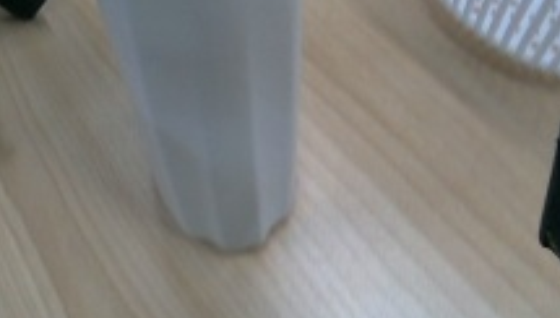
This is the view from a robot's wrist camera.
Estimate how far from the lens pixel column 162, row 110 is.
14.8 cm

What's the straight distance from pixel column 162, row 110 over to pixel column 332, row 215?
9.4 cm

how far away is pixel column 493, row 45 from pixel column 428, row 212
9.0 cm

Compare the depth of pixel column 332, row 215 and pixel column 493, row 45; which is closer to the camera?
pixel column 332, row 215

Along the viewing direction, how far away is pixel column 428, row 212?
22.1 cm

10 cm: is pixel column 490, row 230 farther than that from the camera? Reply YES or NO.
YES

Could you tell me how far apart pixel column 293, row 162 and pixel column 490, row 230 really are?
8.1 cm

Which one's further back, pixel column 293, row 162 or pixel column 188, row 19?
pixel column 293, row 162

